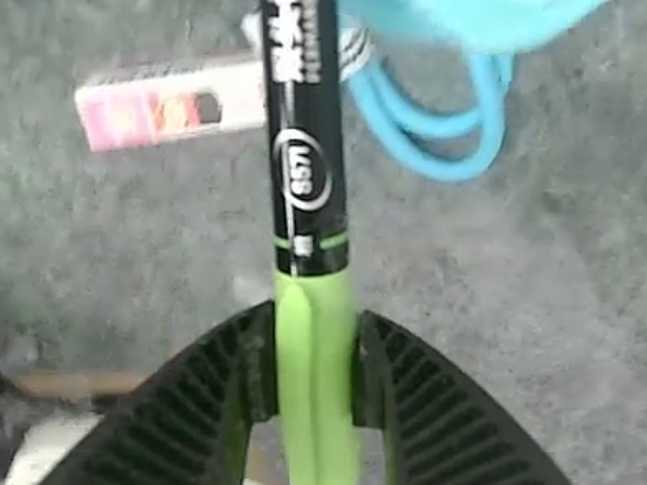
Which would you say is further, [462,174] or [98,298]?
[98,298]

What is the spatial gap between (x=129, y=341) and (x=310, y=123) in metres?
0.157

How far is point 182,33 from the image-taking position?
19.9cm

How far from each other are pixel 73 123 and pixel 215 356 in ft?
0.396

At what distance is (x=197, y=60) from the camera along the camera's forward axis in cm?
20.3

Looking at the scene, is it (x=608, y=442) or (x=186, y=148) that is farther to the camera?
(x=608, y=442)

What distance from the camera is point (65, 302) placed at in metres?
0.240

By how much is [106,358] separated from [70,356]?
12 millimetres

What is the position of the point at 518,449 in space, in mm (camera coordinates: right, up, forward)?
(25, -27, 97)

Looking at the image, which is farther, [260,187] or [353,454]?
[260,187]

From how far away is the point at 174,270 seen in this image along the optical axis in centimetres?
23.3

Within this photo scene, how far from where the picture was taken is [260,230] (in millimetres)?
225

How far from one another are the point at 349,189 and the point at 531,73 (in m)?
0.061

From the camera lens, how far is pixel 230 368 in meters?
0.115

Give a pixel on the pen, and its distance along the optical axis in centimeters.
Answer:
[293, 148], 11.2 centimeters

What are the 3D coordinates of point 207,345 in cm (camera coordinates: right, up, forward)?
(-1.8, -1.6, 11.9)

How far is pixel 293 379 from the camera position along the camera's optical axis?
0.125 metres

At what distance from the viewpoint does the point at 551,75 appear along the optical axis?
19.8cm
